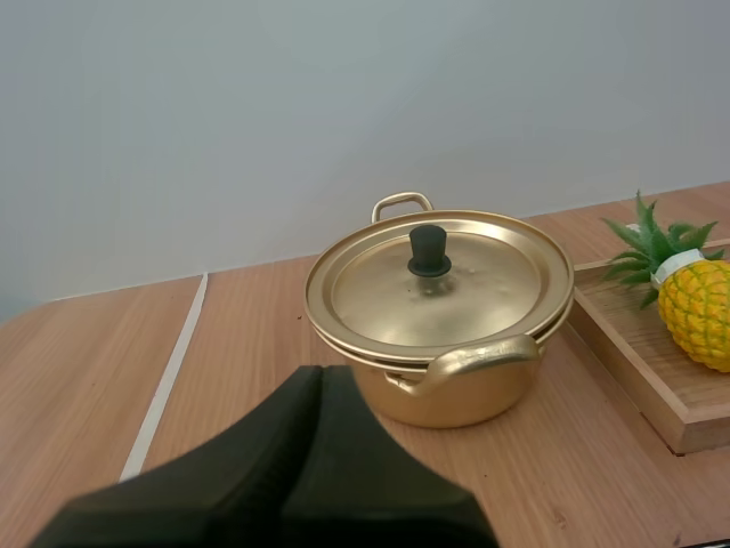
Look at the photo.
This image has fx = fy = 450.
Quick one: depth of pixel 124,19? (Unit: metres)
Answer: That's 0.370 m.
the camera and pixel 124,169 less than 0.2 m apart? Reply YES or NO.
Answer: NO.
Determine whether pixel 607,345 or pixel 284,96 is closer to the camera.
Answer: Pixel 607,345.
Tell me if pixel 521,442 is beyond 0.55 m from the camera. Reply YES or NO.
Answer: NO.
